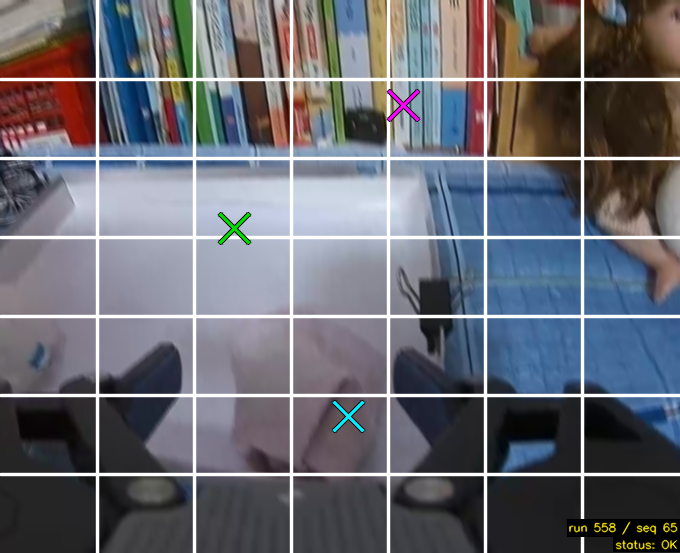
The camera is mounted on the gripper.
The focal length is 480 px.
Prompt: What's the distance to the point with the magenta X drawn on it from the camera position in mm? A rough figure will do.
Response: 420

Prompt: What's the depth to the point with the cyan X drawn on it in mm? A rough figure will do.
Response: 165

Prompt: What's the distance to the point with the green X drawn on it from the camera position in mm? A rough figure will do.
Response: 326

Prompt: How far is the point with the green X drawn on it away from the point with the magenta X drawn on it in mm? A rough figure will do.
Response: 206

